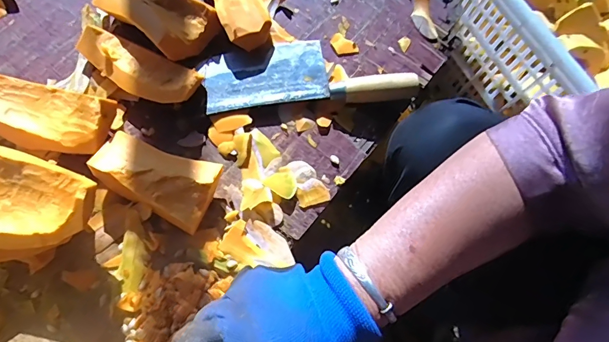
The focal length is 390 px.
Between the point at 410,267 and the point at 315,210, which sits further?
the point at 315,210

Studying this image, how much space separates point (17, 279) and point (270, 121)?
0.997 feet

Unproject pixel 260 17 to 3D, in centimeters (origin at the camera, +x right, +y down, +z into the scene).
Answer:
(-5.2, -18.2, 45.6)

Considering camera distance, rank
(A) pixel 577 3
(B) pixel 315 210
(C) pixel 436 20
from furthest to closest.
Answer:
(A) pixel 577 3
(C) pixel 436 20
(B) pixel 315 210

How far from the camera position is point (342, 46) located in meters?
0.492

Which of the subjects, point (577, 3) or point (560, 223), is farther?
point (577, 3)

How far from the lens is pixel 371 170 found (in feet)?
2.595

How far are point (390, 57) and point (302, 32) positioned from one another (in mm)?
115

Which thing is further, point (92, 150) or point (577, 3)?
point (577, 3)

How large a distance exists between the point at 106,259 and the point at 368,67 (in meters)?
0.367

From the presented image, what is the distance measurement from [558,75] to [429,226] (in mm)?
472

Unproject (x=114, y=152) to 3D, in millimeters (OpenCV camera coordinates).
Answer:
(-191, -19, 382)

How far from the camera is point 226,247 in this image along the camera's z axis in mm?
398

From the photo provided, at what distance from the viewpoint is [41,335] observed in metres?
0.362

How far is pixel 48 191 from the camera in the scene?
346 millimetres

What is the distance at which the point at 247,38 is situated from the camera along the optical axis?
1.484 ft

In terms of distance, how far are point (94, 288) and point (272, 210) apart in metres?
0.190

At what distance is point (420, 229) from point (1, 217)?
36.0cm

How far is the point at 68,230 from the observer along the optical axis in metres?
0.327

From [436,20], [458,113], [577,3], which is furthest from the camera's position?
[577,3]

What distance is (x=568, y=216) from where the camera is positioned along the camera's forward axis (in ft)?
1.038

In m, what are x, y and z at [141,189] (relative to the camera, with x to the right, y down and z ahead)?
(-0.161, 0.019, 0.379)

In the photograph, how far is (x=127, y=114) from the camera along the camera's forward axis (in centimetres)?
43.4
